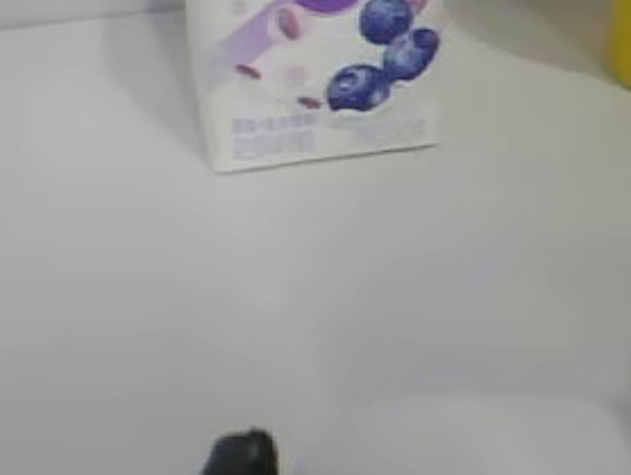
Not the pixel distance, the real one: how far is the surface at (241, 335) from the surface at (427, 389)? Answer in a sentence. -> The real-world distance between the surface at (241, 335) and the surface at (427, 389) is approximately 3.7cm.
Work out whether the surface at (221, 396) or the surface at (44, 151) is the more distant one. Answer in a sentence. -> Seen from the camera, of the surface at (221, 396) and the surface at (44, 151) the further one is the surface at (44, 151).
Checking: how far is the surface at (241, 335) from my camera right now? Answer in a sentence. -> The depth of the surface at (241, 335) is 21.2cm.
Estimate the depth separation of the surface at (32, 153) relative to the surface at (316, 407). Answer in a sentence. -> In this image, the surface at (32, 153) is behind the surface at (316, 407) by roughly 6.9cm.
